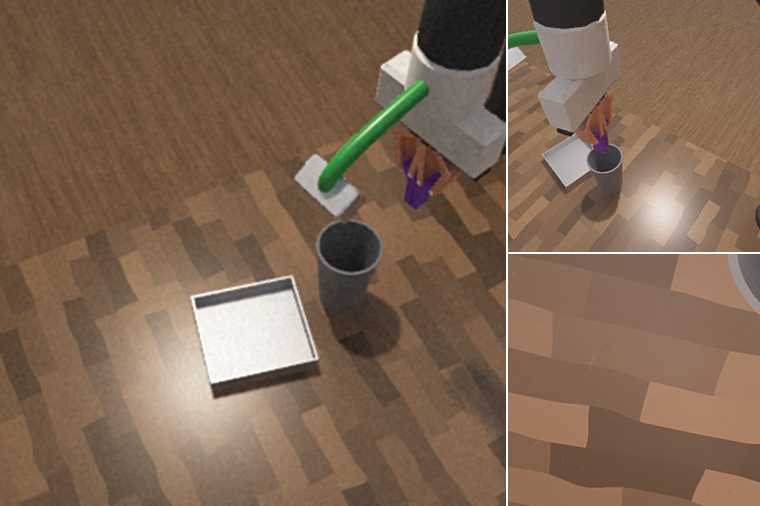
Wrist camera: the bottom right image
the point at x=538, y=322 camera distance: 0.360 m
the point at x=541, y=342 distance to camera: 0.367 m
line length the point at x=580, y=442 to the point at x=538, y=322: 0.079 m
depth reading for the point at x=580, y=442: 0.401 m
the point at x=657, y=400 depth: 0.380 m
